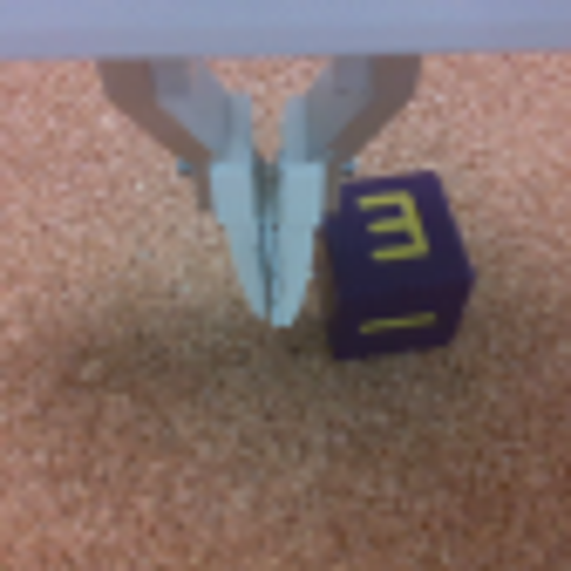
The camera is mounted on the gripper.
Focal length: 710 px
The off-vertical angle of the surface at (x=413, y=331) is 1 degree.
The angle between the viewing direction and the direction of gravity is 34 degrees.
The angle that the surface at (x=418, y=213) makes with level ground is 1 degree.
